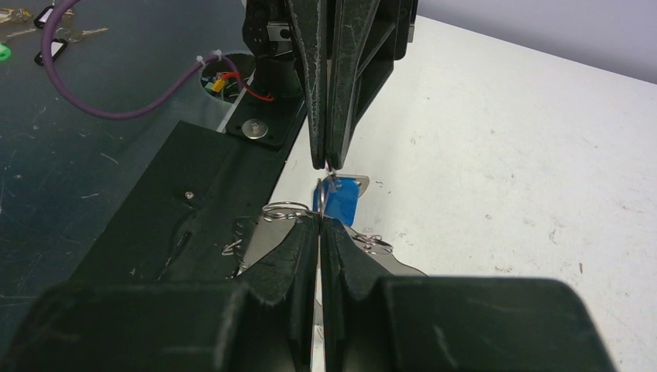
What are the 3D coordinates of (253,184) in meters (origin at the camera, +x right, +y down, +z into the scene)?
(-0.077, -0.002, 0.360)

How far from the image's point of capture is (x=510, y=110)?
0.481 m

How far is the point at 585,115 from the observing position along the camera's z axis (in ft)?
1.626

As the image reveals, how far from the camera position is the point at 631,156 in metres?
0.464

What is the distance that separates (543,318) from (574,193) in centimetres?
48.0

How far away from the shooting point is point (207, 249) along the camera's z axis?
1.041 ft

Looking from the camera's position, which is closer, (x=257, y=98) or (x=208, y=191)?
(x=208, y=191)

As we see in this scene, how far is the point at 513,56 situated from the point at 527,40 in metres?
0.066

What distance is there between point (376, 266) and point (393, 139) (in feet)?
1.129

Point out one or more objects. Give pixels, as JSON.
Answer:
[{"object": "blue key", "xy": [342, 198]}, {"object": "keyring", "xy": [285, 211]}]

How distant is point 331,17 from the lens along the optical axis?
0.131 meters

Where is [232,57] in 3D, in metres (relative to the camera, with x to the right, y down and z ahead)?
(-0.127, -0.174, 0.456)

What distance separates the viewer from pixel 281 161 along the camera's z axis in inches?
14.95

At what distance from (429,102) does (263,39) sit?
0.249m

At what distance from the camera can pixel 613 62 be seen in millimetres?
570

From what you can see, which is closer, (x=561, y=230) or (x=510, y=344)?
(x=510, y=344)

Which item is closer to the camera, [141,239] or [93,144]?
[141,239]

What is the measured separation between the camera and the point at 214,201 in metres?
0.343
